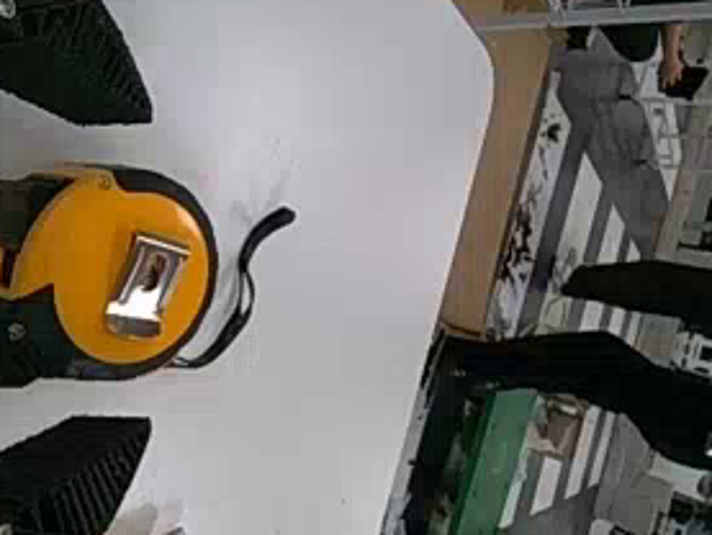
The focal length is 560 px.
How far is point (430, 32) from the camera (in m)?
0.369
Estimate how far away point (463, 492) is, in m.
2.221
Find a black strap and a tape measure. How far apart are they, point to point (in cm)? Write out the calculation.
Black strap: at (278, 219), depth ≈ 27.0 cm
Tape measure: at (80, 304), depth ≈ 17.4 cm
Offset in the image plane ≈ 6.1 cm
Depth offset = 27.0 - 17.4 = 9.6 cm
Straight-line distance = sqrt(offset in the image plane^2 + depth offset^2) = sqrt(6.1^2 + 9.6^2) = 11.4 cm
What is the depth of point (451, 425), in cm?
243.4
